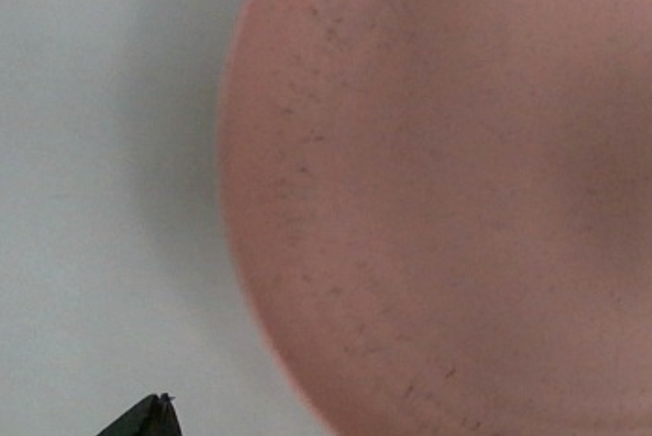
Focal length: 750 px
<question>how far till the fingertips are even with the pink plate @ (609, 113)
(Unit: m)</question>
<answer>Approx. 0.136 meters.</answer>
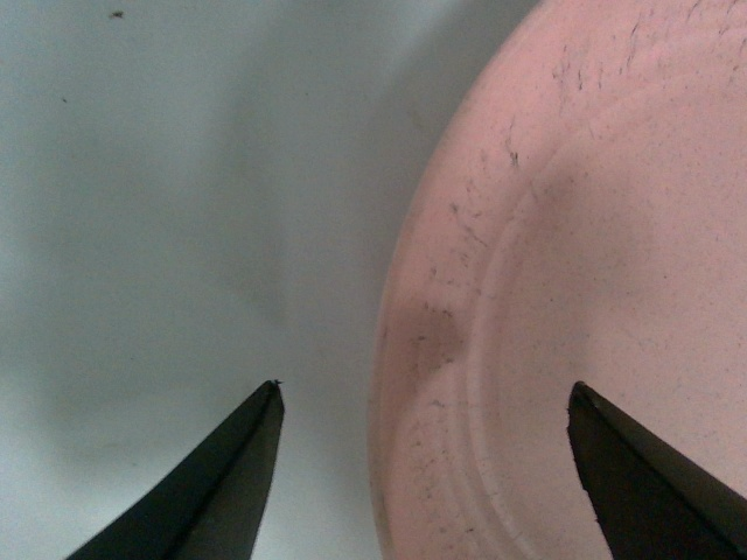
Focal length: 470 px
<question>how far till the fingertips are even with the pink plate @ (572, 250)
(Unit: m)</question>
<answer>Approx. 0.028 meters.</answer>
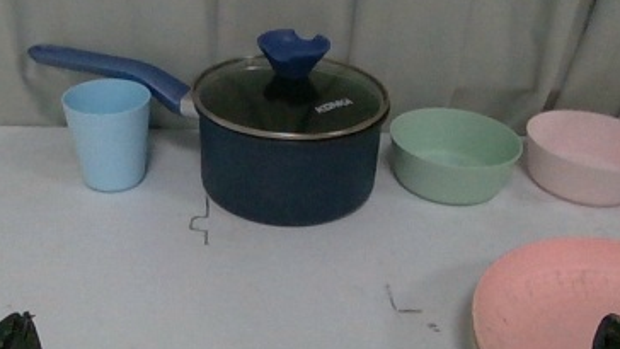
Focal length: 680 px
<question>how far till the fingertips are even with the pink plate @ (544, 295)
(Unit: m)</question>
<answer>Approx. 0.293 meters.</answer>
